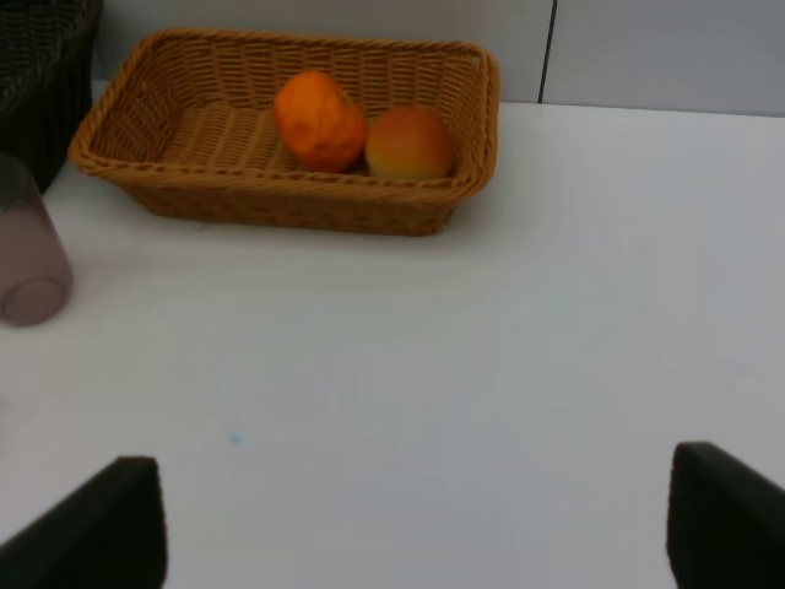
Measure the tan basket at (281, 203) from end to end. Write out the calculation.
Physical span ≈ 29.6 cm
Edges: (83, 120), (497, 142)
Span in the image = sqrt((497 - 83)^2 + (142 - 120)^2) = 415 px
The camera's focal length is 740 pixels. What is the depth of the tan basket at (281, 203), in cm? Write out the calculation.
Distance = focal length * physical span / span in the image = 740 * 29.6 / 415 = 52.8 cm
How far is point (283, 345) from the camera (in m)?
0.478
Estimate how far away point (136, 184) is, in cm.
50.1
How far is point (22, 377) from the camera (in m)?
0.465
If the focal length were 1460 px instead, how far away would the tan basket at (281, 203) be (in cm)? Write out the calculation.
Distance = focal length * physical span / span in the image = 1460 * 29.6 / 415 = 104.1 cm
